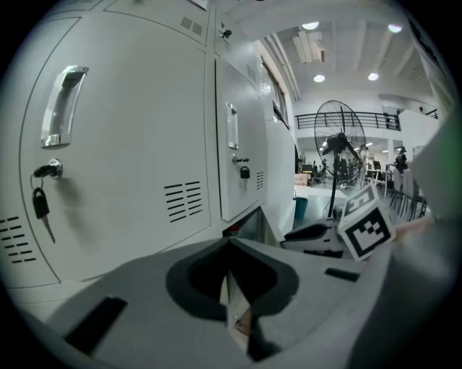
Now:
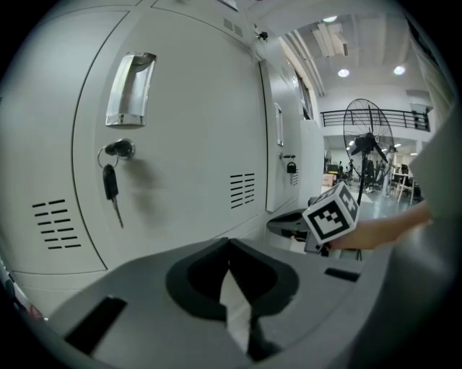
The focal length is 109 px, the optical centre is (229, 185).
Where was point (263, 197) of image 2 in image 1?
[216, 206]
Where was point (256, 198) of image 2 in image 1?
[206, 208]
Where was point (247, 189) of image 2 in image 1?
[190, 199]
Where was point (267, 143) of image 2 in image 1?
[218, 146]
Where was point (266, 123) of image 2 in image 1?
[217, 125]
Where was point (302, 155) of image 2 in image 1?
[269, 157]
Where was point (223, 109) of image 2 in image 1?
[156, 114]
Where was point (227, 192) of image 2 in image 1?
[163, 205]
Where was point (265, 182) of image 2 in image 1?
[217, 190]
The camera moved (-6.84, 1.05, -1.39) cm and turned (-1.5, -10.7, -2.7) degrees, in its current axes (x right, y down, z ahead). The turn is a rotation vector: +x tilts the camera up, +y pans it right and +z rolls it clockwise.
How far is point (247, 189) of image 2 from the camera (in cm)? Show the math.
Same point in image 1: (190, 199)
Lens distortion: small
With the camera's turn undone = (190, 199) rotated by (1.5, 10.7, 2.7) degrees = (211, 194)
Shift in x = 211 - 247 = -36 px
Pixels from centre = 211 - 229 = -18 px
Depth = (focal length * move right - pixels from centre * move ahead) / shift = (109 * (-6.84) - (-18) * (-1.39)) / (-36) = (-745.56 - 25.02) / (-36) = -770.58 / (-36) = 21.4 cm
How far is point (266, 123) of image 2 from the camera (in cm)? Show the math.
Same point in image 1: (217, 125)
Lens distortion: too large to triangulate
Estimated depth ~ 23.6 cm
